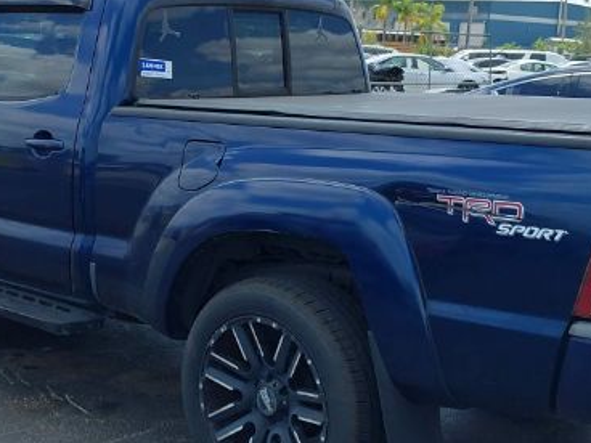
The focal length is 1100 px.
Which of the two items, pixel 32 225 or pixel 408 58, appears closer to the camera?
pixel 32 225

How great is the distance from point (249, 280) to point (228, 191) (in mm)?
337

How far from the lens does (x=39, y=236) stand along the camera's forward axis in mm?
4576

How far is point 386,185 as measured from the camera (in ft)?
11.3

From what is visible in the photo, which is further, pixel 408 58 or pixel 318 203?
pixel 408 58

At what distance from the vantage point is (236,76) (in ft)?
16.0

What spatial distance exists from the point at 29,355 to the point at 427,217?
3.02 meters

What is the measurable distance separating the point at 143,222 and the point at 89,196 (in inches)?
14.7

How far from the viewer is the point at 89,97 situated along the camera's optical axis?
14.5ft

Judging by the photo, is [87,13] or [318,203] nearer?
[318,203]

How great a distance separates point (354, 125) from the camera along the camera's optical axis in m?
3.56

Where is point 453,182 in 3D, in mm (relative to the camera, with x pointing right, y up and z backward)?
(465, 116, -3285)

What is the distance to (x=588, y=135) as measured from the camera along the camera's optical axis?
308 centimetres

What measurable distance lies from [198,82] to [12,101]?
0.82 metres

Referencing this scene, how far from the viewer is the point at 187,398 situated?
159 inches

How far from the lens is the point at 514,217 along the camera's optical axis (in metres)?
3.15

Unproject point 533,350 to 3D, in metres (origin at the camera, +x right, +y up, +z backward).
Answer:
(0.68, -0.37, -3.19)

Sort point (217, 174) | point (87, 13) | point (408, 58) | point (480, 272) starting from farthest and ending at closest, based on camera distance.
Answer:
1. point (408, 58)
2. point (87, 13)
3. point (217, 174)
4. point (480, 272)

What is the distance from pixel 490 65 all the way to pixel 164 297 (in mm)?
34361

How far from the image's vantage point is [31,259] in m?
4.62

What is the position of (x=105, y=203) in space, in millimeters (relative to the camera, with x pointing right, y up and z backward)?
(-752, 73, -4299)

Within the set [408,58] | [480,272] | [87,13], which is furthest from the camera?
[408,58]

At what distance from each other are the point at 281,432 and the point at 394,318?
2.25ft
